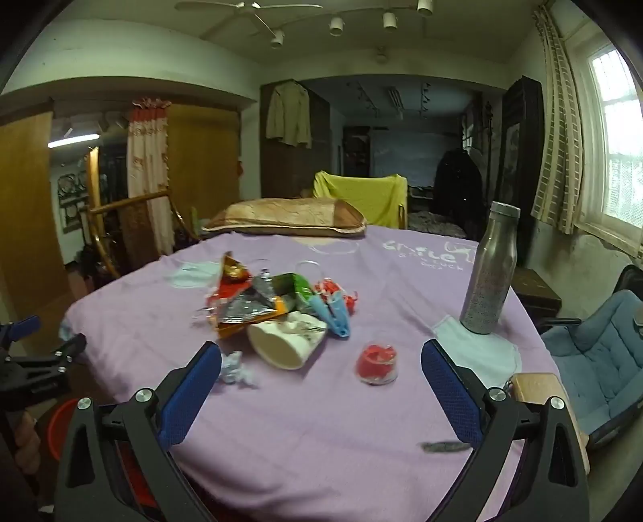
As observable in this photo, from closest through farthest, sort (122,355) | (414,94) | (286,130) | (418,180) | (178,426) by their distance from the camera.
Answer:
(178,426)
(122,355)
(286,130)
(414,94)
(418,180)

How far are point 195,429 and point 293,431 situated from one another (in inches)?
4.03

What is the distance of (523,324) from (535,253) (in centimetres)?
159.6

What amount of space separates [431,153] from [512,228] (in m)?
5.01

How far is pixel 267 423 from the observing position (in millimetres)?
217

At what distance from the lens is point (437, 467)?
0.16 meters

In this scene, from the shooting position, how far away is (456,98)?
2497mm

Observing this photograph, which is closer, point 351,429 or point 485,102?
point 351,429

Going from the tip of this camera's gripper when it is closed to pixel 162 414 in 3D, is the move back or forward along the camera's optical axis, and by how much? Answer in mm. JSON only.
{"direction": "back", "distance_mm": 73}

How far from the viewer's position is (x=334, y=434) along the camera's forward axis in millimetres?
210

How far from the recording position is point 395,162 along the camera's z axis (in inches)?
181.04

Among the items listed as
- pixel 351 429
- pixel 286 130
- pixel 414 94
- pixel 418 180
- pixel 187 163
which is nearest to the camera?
pixel 351 429

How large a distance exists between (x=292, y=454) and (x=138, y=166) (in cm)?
221.8

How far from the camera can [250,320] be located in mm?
297

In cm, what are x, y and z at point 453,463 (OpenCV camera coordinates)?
(12.6, 18.4, 16.0)

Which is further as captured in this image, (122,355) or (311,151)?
(311,151)

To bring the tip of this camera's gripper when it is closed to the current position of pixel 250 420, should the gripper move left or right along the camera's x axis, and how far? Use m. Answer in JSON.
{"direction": "left", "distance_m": 0.078}

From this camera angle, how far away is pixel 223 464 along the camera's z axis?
15.9cm

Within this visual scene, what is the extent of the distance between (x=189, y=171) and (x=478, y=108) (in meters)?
3.73

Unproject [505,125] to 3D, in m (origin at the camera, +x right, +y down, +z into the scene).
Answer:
(1.972, -1.613, 1.765)

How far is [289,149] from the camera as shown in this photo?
244.7cm

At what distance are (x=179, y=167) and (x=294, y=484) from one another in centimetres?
251.3

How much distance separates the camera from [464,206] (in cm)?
212.4

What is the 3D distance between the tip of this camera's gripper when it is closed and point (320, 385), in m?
0.19

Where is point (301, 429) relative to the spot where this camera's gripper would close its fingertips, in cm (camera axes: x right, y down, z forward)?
(-2.4, 12.3, 8.6)

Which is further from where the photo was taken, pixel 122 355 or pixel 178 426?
pixel 122 355

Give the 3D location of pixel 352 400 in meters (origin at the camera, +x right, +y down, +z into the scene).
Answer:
(0.034, 0.148, 0.261)
